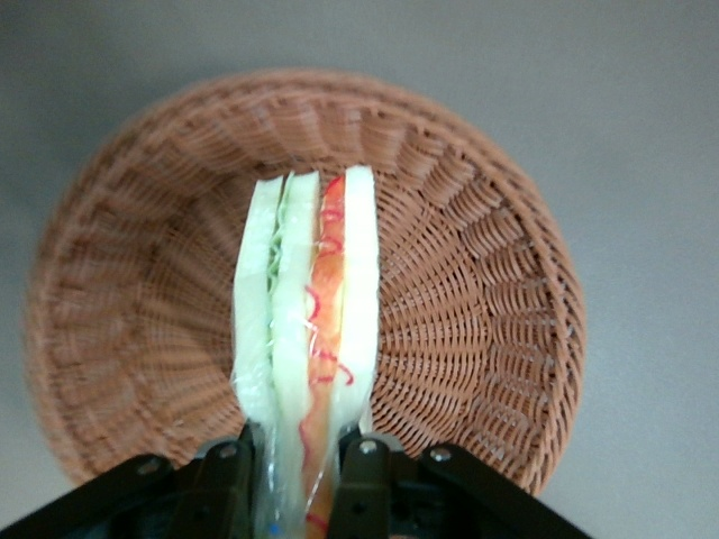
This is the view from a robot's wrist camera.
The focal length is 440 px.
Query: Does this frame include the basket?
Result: yes
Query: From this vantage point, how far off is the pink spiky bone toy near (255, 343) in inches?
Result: no pink spiky bone toy in this image
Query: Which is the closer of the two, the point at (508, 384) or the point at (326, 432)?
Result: the point at (326, 432)
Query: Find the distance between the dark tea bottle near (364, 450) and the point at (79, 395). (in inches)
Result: can't see any dark tea bottle
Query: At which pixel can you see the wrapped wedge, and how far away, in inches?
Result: (306, 326), 5.0 inches
